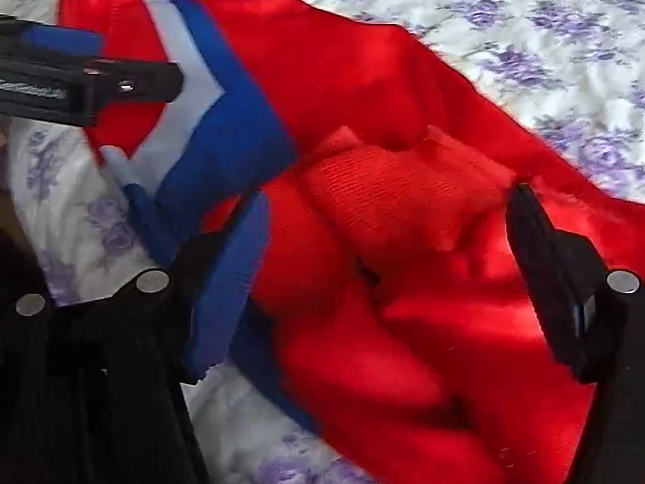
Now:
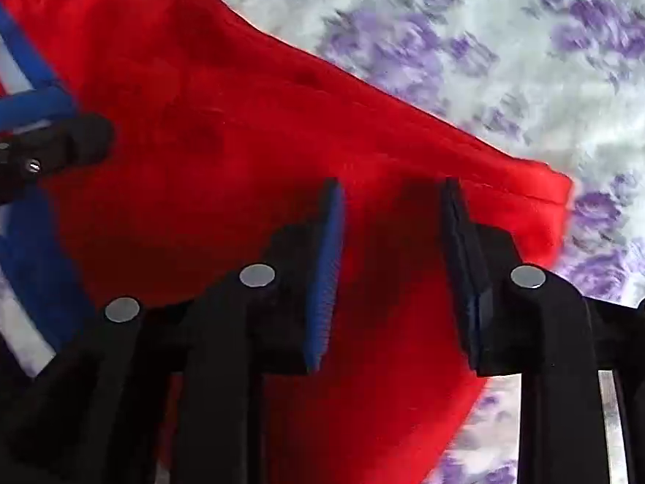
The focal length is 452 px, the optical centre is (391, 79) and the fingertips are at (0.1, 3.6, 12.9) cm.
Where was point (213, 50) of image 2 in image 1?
[451, 105]
